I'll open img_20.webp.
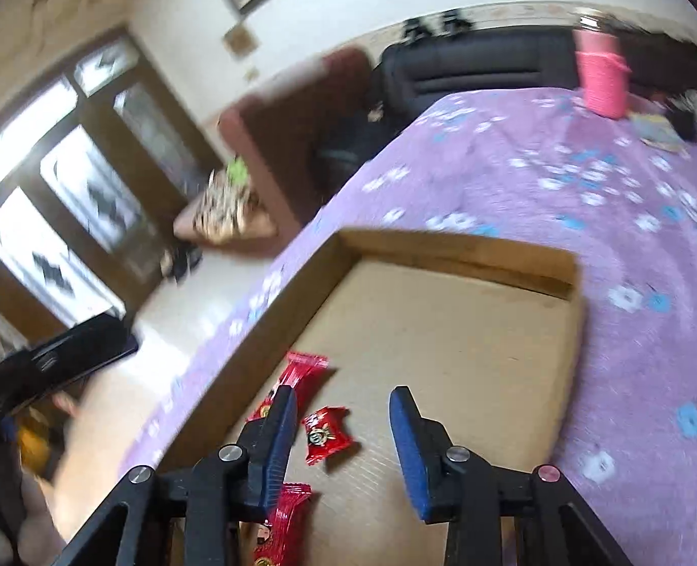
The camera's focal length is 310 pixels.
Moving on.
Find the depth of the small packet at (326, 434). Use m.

From where the picture was taken, the small packet at (326, 434) is about 0.17 m away.

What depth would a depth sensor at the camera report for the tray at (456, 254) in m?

The tray at (456, 254) appears at a camera distance of 0.21 m.

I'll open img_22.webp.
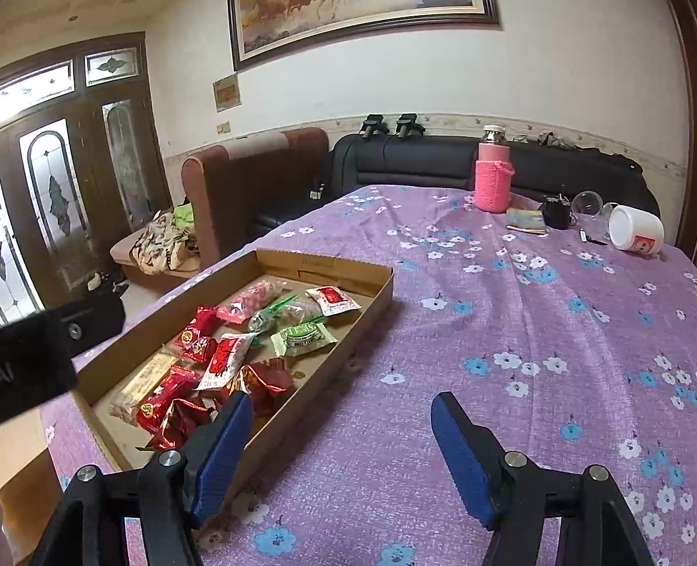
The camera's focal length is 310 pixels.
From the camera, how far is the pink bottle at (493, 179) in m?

The camera's distance to the pink bottle at (493, 179) comes out to 0.57 m.

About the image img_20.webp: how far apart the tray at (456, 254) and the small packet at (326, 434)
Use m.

From the tray at (456, 254) to the small packet at (326, 434) it is 0.15 m.

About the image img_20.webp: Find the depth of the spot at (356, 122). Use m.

The range from the camera to the spot at (356, 122) is 1.40 m.

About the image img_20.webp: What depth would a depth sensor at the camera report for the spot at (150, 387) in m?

The spot at (150, 387) is at a depth of 1.65 m.

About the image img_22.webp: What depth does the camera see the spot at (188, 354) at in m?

Along the camera's viewing axis, the spot at (188, 354) is 0.26 m out.

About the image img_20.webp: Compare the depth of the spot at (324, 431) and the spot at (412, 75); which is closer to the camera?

Of the spot at (324, 431) and the spot at (412, 75), the shallower in depth is the spot at (324, 431).

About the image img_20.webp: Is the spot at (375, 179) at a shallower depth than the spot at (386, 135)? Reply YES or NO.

YES

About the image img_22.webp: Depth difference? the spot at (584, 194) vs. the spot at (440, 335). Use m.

The depth gap between the spot at (440, 335) and the farther spot at (584, 194) is 0.20 m.

